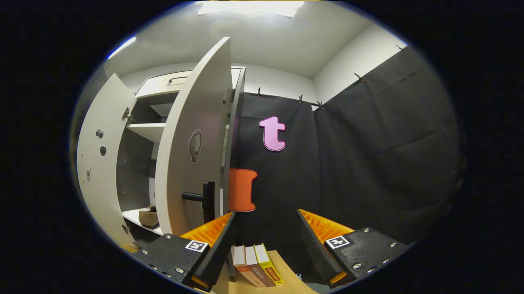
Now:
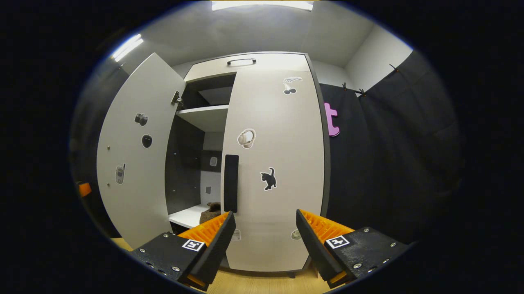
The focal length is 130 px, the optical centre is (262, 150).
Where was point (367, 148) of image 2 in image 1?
[315, 163]
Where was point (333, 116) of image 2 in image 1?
[280, 131]
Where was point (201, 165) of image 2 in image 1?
[149, 172]
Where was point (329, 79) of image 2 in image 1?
[292, 91]
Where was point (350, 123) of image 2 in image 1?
[299, 137]
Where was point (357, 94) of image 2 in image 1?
[314, 107]
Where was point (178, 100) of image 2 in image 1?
[128, 115]
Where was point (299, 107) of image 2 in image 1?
hidden
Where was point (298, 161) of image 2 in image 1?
hidden
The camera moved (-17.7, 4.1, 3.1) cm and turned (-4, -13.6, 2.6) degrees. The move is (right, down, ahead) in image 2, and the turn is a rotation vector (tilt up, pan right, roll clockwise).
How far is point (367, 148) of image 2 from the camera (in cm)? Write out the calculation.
In image 1: (315, 163)
Lens distortion: too large to triangulate
Depth: about 66.9 cm
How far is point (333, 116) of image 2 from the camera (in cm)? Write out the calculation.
In image 1: (280, 131)
Lens distortion: too large to triangulate
Depth: about 76.5 cm
